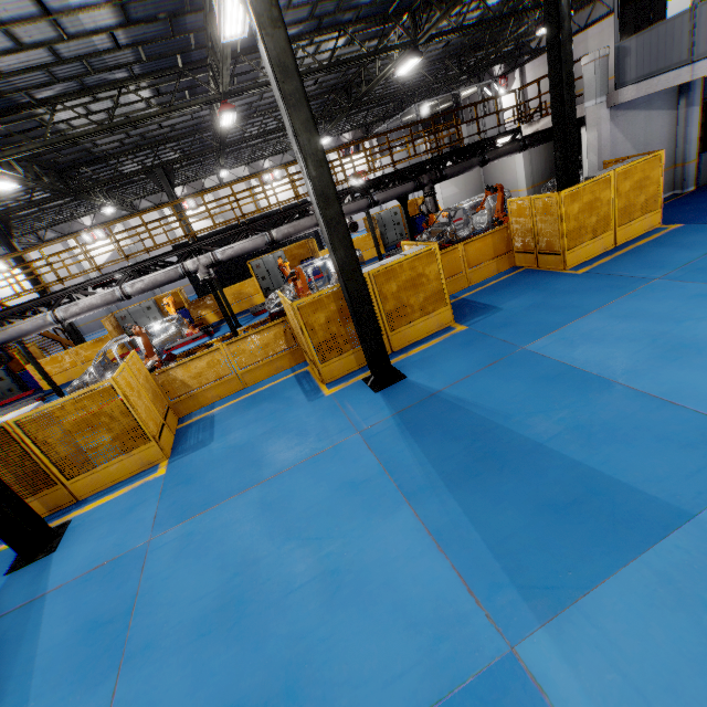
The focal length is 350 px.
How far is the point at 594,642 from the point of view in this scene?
3098 mm

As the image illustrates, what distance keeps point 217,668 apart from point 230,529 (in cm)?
193

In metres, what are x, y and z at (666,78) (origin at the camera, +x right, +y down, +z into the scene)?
(8.83, -7.74, 9.97)

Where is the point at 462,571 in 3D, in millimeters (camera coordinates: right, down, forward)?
(1220, 2447, 3965)

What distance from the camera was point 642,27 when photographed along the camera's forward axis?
1905 centimetres

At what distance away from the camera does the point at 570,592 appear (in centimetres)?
347

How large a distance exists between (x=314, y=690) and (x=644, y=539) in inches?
144

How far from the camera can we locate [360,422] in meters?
7.08

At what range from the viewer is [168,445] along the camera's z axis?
28.0 feet

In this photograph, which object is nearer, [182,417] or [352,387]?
[352,387]

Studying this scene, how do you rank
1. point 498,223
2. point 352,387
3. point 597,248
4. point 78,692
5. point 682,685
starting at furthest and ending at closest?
point 498,223 → point 597,248 → point 352,387 → point 78,692 → point 682,685

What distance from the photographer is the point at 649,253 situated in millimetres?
9812

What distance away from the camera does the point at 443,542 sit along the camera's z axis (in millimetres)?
4328

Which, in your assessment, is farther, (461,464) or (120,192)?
(120,192)

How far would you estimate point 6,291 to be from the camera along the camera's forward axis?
1153 inches

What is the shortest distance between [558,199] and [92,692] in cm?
1328

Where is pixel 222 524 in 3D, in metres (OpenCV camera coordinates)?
(-2.15, 2.80, 5.80)

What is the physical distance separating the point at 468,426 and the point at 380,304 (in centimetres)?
402

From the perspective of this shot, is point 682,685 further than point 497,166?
No

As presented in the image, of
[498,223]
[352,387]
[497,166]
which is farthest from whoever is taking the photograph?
[497,166]

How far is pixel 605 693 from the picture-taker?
2812 mm

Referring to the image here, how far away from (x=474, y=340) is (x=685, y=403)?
161 inches

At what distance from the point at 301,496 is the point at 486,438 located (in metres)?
3.15
